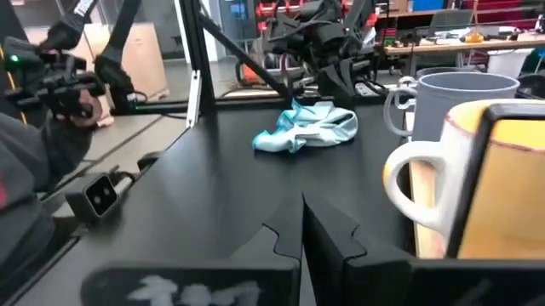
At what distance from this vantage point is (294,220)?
0.251 ft

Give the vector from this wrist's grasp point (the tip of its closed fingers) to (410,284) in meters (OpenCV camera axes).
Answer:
(0.007, -0.002, -0.073)

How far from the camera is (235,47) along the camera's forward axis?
2.084ft

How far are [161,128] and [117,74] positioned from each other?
237.4 cm

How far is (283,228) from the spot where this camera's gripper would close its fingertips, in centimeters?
3.9

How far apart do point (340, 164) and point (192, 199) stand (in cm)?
21.5

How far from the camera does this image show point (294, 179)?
1.257ft

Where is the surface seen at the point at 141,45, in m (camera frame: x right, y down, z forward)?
(-1.637, -1.357, 3.403)

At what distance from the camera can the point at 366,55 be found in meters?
0.554

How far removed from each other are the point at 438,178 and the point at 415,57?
8.641 feet

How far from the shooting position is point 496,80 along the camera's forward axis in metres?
0.276

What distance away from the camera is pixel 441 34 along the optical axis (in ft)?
7.246

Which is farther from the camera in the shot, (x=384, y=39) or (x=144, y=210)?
(x=384, y=39)

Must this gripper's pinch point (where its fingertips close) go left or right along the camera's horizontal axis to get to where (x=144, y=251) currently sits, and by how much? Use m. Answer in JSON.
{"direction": "left", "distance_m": 0.144}

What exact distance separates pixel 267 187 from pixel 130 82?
56.1 cm

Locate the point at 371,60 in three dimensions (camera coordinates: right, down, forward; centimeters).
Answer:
(20.0, -19.1, 56.0)

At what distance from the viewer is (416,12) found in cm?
325.9

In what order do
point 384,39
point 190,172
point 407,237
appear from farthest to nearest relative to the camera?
point 384,39 → point 190,172 → point 407,237

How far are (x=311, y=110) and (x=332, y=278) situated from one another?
0.480m

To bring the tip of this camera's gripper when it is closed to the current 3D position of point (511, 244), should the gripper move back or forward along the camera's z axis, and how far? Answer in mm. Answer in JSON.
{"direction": "forward", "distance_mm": 36}

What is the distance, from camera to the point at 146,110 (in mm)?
724

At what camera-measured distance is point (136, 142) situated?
8.605 ft

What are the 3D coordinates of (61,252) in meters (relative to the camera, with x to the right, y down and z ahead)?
(-0.227, 0.104, 0.292)

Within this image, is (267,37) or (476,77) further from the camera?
(267,37)

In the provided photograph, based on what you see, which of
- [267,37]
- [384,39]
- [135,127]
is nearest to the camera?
[267,37]

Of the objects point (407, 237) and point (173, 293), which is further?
point (407, 237)

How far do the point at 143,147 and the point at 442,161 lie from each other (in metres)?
2.667
